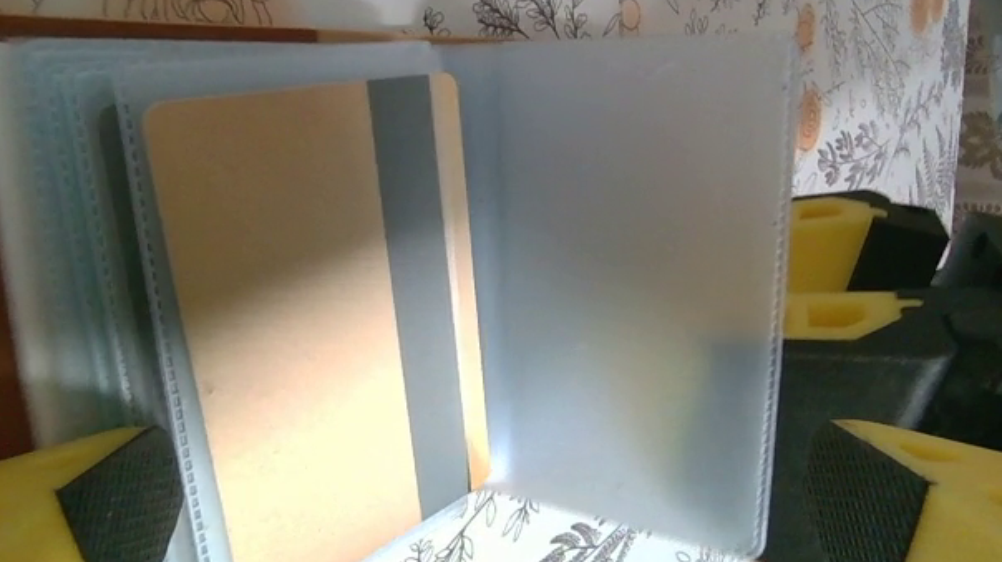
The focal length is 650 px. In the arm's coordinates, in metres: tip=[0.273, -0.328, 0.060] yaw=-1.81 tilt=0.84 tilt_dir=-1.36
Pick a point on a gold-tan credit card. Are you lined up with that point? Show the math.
Gold-tan credit card: at (272, 334)
Going straight down, the gripper lands at: (400, 413)
Error right in the picture ≈ -0.022 m
Error up in the picture ≈ 0.019 m
Picture right, in the arm's axes = (cos(yaw), sin(yaw)) = (cos(-1.81), sin(-1.81)) = (-0.237, -0.972)
Picture up, in the arm's axes = (-sin(yaw), cos(yaw)) = (0.972, -0.237)
Move = error right × picture right + error up × picture up = -0.022 × (-0.237, -0.972) + 0.019 × (0.972, -0.237) = (0.024, 0.017) m
Target = tip + move = (0.273, -0.328) + (0.024, 0.017) = (0.297, -0.311) m
Length of the move = √(0.024² + 0.017²) = 0.029 m
Lined up (within 0.02 m)? 0.029 ≥ 0.02, so no
